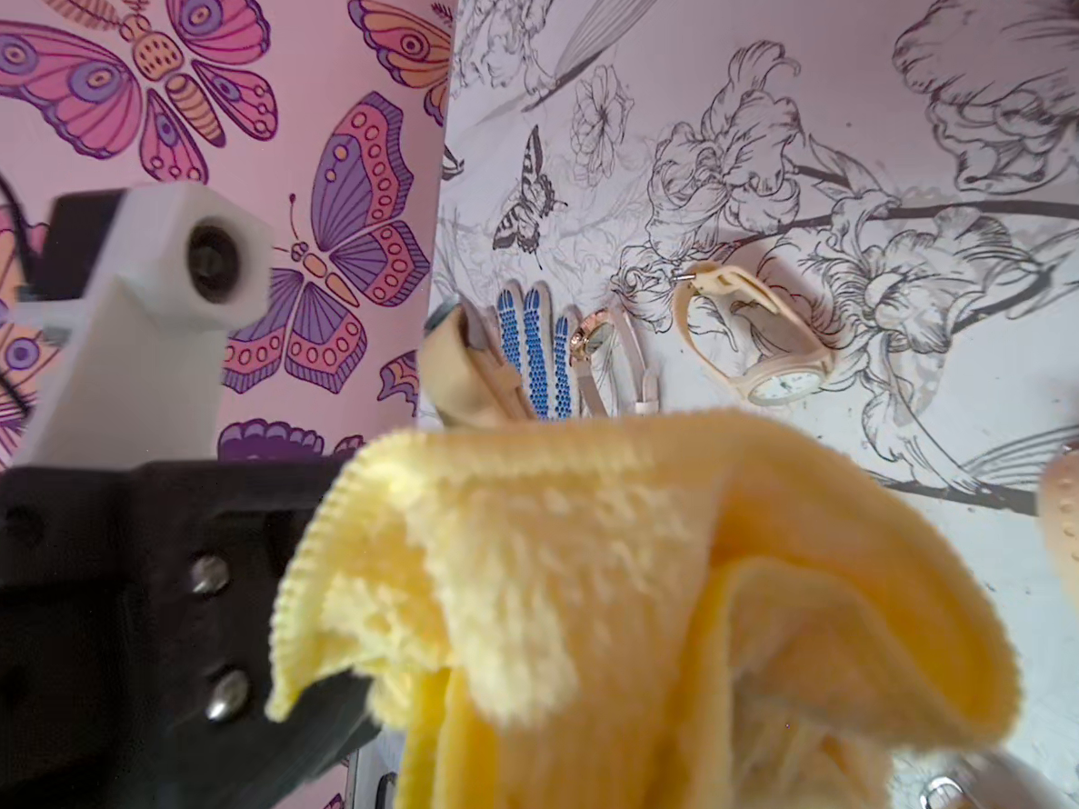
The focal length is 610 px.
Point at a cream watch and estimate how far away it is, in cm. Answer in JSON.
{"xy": [792, 374], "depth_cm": 23.4}
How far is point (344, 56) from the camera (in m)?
0.537
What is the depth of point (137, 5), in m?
0.446
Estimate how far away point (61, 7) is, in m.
0.422
